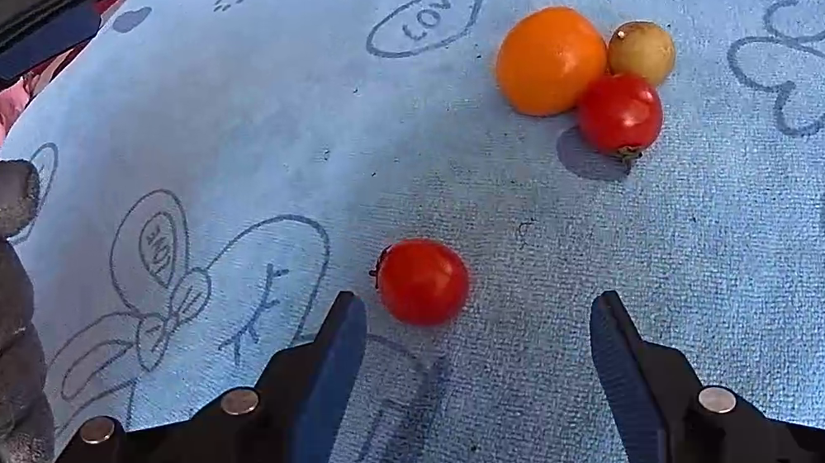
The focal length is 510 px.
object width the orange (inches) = 1.6
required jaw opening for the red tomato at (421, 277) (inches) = 1.1
